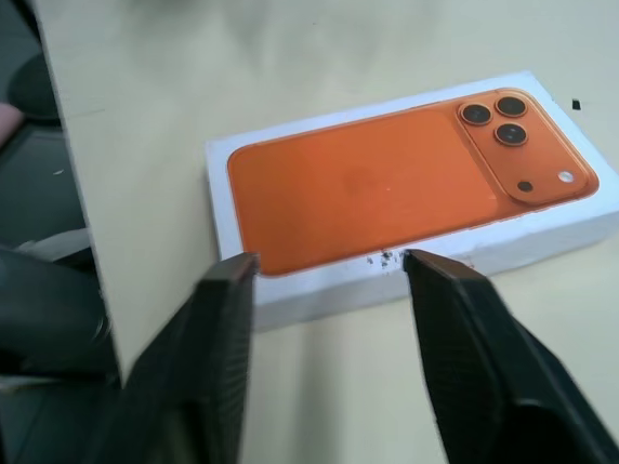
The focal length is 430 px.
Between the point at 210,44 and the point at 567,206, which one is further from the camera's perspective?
the point at 210,44

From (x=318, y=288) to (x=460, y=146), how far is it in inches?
3.71

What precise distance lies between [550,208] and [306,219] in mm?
99

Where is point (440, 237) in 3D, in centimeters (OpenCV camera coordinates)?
(5.2, 0.2, 16.8)

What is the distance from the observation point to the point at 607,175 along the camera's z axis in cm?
18.1

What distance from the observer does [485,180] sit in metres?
0.182

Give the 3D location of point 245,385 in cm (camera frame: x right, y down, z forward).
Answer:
(-1.3, 3.1, 8.5)

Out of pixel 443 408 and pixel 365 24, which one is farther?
pixel 365 24

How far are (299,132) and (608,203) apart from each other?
5.33 inches

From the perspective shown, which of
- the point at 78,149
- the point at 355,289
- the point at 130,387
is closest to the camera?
the point at 130,387

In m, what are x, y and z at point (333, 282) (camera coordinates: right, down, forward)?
(0.009, 0.019, 0.160)

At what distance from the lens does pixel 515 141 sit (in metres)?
0.192

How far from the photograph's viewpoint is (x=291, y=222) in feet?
0.576

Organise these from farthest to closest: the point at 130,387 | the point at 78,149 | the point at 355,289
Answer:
the point at 78,149 > the point at 355,289 > the point at 130,387

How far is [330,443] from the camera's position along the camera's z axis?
6.15 inches

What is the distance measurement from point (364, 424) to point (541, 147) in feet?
0.465

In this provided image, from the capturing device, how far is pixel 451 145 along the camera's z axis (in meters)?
0.193

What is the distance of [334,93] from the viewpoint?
262mm

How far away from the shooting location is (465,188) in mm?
180

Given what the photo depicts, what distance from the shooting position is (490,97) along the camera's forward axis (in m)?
0.209

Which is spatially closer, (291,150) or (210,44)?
(291,150)

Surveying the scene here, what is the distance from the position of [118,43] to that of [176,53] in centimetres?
4.5

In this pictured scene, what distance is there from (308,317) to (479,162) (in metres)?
0.100
